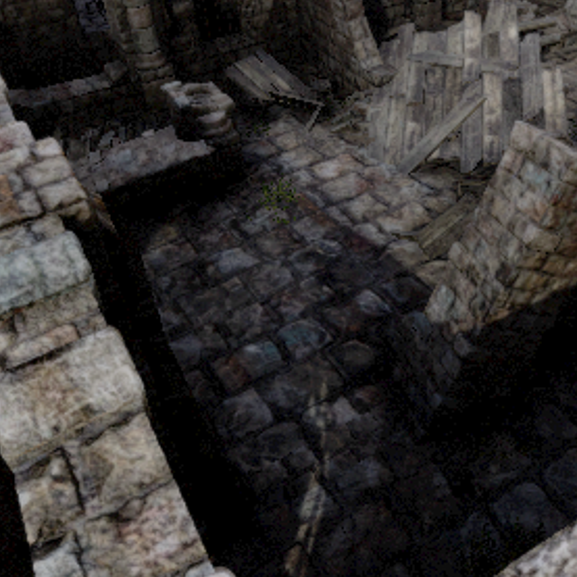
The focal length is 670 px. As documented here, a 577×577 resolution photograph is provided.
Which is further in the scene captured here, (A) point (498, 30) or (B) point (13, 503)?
(A) point (498, 30)

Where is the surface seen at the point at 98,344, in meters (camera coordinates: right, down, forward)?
(-1.12, 0.32, 4.12)

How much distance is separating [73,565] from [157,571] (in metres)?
0.39

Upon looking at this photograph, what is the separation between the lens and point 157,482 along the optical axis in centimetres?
346

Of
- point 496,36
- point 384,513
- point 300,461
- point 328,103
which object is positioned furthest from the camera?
point 328,103

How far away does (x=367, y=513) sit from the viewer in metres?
9.70

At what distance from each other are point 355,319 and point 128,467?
9.25m

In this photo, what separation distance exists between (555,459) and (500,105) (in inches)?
377

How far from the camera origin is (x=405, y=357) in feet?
36.0

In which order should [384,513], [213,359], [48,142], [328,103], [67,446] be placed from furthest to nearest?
[328,103] → [213,359] → [384,513] → [48,142] → [67,446]

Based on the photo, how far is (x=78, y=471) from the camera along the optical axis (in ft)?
11.7

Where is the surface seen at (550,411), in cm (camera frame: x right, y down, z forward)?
(421, 192, 1058)

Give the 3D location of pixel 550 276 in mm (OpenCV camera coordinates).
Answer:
(3753, -203, 9273)

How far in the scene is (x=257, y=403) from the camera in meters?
11.4

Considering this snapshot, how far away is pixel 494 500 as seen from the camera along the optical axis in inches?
378

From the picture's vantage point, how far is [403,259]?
13.7 m

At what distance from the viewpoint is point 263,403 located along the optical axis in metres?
11.4

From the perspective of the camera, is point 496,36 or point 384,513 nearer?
point 384,513

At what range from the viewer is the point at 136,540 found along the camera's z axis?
3.25 m

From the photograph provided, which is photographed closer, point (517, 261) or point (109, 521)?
point (109, 521)

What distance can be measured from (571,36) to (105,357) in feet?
69.8

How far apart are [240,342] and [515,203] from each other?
5.71 metres

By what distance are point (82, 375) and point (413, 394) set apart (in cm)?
750
